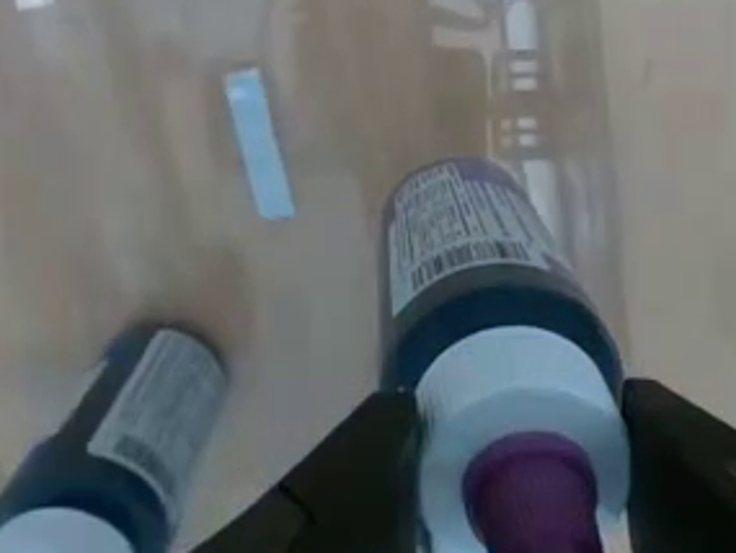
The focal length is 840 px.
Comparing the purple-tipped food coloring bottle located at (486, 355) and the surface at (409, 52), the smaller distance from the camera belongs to the purple-tipped food coloring bottle located at (486, 355).
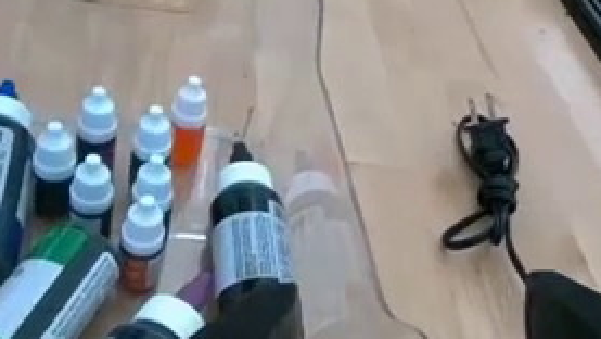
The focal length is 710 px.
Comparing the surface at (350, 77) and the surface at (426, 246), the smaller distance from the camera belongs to the surface at (426, 246).
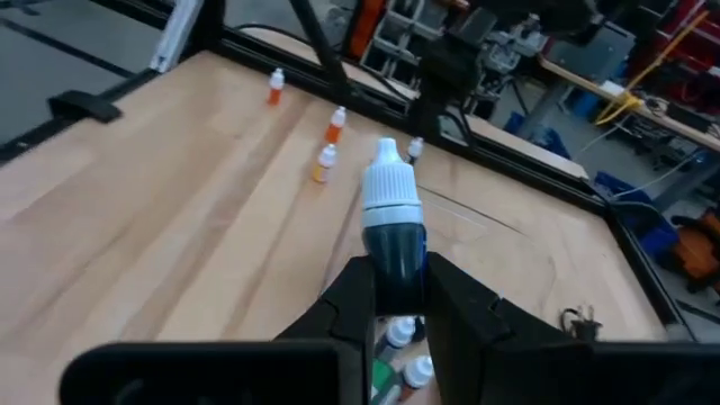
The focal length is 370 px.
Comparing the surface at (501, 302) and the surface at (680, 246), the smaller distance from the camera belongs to the surface at (501, 302).
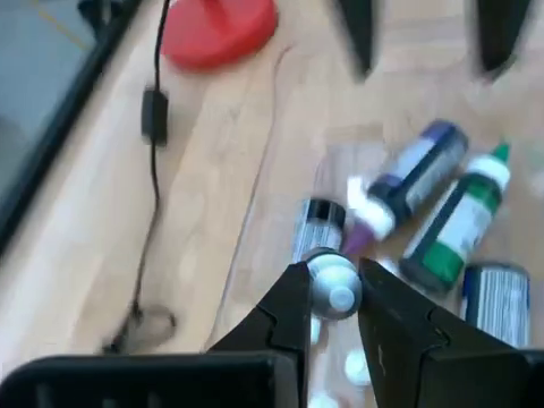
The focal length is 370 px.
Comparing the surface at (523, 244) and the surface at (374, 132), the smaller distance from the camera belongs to the surface at (523, 244).
